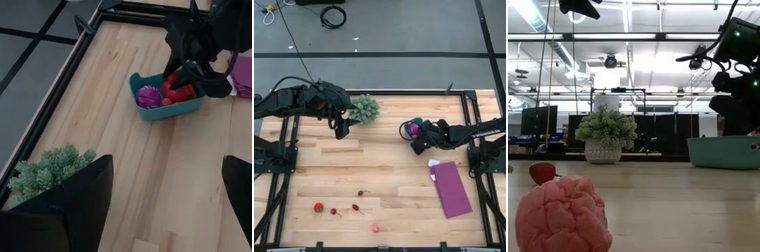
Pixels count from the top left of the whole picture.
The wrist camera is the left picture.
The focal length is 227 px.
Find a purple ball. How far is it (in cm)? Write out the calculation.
Position in the image: (148, 97)
Endpoints: (136, 98), (161, 96)
Apparent size = sqrt((161 - 136)^2 + (98 - 96)^2) = 25 px
Real size ≈ 5.2 cm
Distance = focal length * real size / apparent size = 227 * 5.2 / 25 = 47.2 cm
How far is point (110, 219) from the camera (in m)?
0.391
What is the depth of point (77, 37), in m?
1.860
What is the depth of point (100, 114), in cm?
49.7
